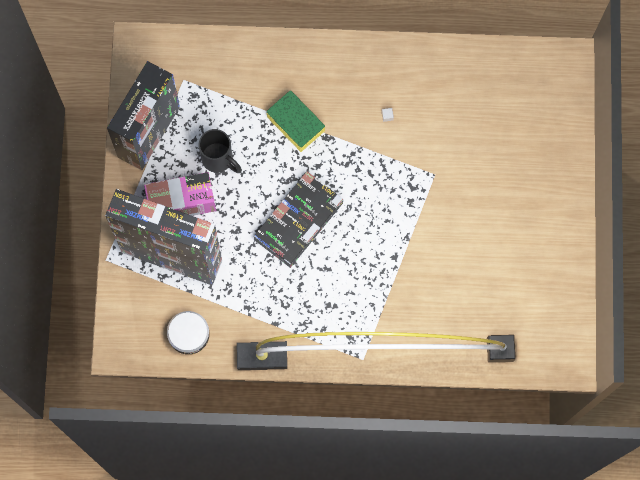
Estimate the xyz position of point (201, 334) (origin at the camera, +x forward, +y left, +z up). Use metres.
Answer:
(3.397, 0.239, -0.191)

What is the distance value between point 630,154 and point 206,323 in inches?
53.08

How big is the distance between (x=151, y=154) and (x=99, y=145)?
2.366ft

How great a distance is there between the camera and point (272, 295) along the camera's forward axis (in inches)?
135.86

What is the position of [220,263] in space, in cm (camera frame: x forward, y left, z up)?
(345.0, 20.4, -4.8)

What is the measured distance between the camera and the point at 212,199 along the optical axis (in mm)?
3418

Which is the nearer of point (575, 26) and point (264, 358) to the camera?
point (264, 358)

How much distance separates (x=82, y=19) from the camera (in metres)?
4.283

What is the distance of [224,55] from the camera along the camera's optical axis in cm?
357.4

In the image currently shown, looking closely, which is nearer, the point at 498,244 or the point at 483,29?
the point at 498,244

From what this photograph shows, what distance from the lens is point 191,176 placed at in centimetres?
342.9

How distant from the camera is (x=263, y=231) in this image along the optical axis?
344.3cm

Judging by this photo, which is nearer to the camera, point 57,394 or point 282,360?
point 282,360

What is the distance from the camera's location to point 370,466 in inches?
139.21

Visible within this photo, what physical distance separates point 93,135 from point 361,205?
3.232 feet

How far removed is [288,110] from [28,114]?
603 millimetres

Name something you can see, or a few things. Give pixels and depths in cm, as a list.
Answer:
- mug (217, 152): 351.7 cm
- box (165, 237): 315.9 cm

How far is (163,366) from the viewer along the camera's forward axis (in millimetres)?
3416
